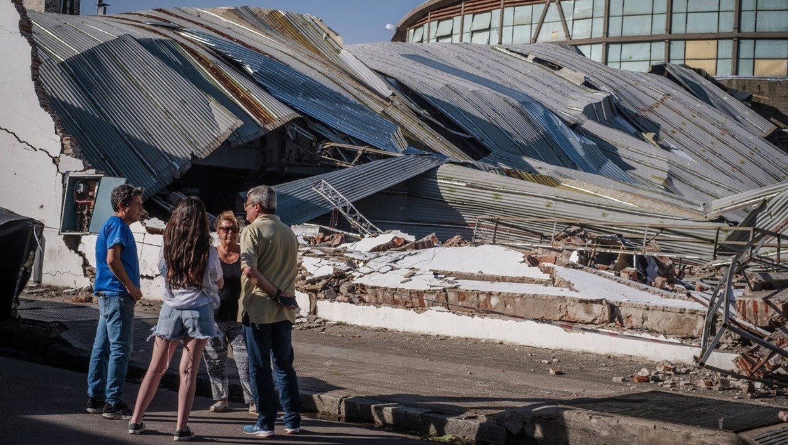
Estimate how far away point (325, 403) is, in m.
7.199
